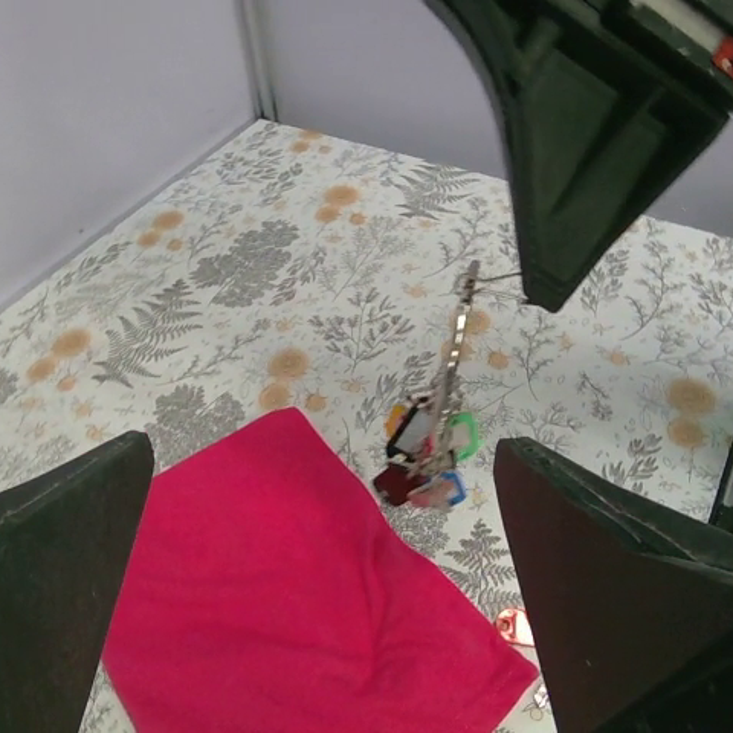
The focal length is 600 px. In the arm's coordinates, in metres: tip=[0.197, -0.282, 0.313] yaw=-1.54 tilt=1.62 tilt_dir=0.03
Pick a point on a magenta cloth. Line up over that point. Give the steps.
Magenta cloth: at (278, 611)
Spot straight below the gripper: (366, 717)
Gap right in the picture ≈ -0.058 m
Gap up in the picture ≈ 0.066 m
Picture right, in the arm's axes = (cos(yaw), sin(yaw)) = (cos(-1.54), sin(-1.54)) = (0.031, -1.000)
Picture up, in the arm's axes = (-sin(yaw), cos(yaw)) = (1.000, 0.031)
Move = gap right × picture right + gap up × picture up = -0.058 × (0.031, -1.000) + 0.066 × (1.000, 0.031) = (0.064, 0.060) m
Target = tip + move = (0.197, -0.282) + (0.064, 0.060) = (0.261, -0.222) m
Distance to move = √(0.064² + 0.060²) = 0.088 m
Lined up before the move (within 0.02 m)? 0.088 ≥ 0.02, so no
